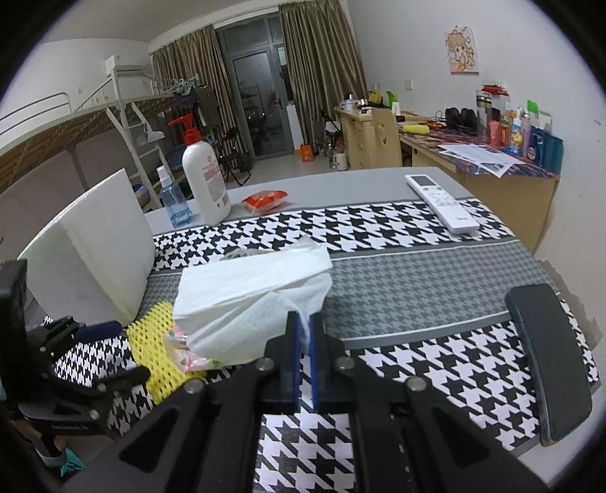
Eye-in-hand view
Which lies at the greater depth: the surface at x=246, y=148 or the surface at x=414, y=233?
the surface at x=246, y=148
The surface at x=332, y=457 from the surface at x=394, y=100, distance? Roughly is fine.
9 feet
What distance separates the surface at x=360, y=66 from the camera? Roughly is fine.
8 feet
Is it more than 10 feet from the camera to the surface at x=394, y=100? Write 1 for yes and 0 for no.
0
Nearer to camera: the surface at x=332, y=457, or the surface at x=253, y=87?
the surface at x=332, y=457
